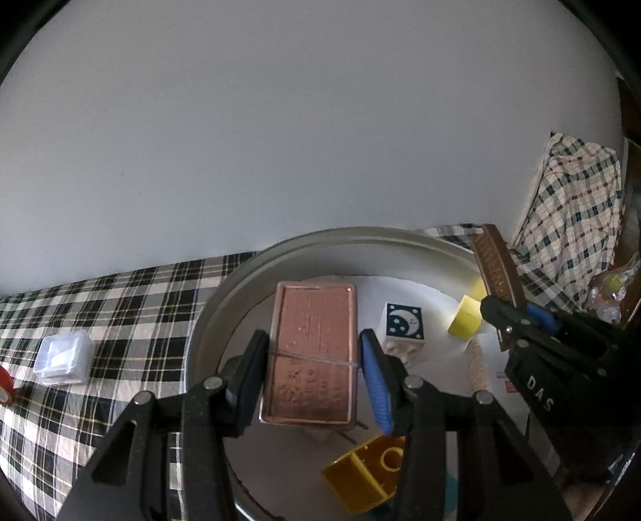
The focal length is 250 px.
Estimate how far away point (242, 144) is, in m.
0.248
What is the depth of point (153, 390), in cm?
15.7
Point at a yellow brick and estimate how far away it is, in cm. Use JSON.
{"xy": [368, 476], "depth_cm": 8.4}
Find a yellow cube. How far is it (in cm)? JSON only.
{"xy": [465, 323], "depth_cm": 19.3}
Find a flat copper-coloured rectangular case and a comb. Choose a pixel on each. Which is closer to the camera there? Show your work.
Flat copper-coloured rectangular case: pixel (313, 353), depth ≈ 10.9 cm
Comb: pixel (496, 269), depth ≈ 14.0 cm
Depths: 10.9 < 14.0
Answer: flat copper-coloured rectangular case
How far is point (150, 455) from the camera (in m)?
0.045
